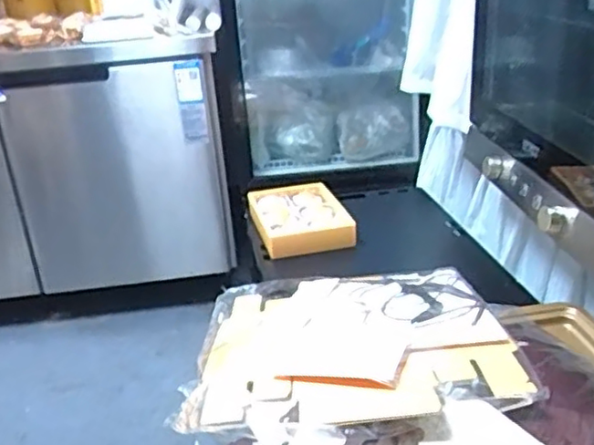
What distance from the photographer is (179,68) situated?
1795 mm

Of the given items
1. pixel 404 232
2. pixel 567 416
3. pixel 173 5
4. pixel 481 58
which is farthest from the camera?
pixel 173 5

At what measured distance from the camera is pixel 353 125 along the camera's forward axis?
6.756ft

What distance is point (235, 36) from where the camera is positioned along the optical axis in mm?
1901

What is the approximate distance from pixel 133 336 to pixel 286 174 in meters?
0.700

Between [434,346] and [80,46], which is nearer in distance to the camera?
[434,346]

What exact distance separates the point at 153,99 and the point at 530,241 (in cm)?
110.6

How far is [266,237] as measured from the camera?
139.6cm

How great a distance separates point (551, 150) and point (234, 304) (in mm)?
904

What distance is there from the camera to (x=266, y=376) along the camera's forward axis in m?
0.862

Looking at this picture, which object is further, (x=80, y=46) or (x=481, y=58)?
(x=481, y=58)

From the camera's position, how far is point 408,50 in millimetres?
2003

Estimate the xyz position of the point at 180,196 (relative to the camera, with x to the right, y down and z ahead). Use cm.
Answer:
(-36.2, -8.1, 202.2)

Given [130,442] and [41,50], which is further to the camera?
[41,50]

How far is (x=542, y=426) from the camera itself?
77.2 centimetres

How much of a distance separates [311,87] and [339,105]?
0.464ft

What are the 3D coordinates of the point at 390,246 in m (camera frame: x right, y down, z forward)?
(0.209, 0.054, 1.457)

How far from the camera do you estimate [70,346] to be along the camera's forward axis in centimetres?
200.5

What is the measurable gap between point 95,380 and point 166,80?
867 mm

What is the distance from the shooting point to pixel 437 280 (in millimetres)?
1157

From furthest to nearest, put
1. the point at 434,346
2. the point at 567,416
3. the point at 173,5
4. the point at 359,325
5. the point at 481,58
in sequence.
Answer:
the point at 173,5
the point at 481,58
the point at 359,325
the point at 434,346
the point at 567,416

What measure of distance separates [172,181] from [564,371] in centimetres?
138.4

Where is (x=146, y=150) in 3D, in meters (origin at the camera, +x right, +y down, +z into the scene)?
(-0.456, -0.217, 1.977)
